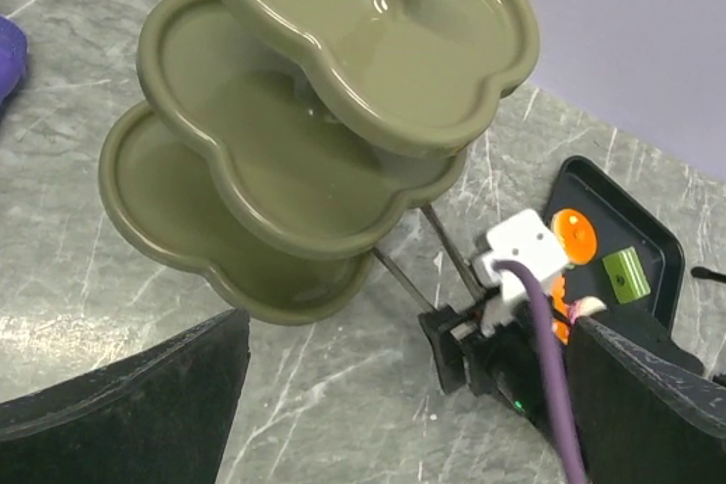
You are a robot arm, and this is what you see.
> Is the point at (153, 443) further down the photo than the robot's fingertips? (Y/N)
Y
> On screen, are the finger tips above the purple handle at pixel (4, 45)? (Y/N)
N
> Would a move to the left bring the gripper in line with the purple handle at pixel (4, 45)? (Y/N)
Y
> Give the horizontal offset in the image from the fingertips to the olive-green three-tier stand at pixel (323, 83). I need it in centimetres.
4.7 cm to the left
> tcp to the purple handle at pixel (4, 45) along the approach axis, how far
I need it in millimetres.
approximately 291 mm
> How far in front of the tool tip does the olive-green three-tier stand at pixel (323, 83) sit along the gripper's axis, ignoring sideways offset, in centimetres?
approximately 15.2 cm
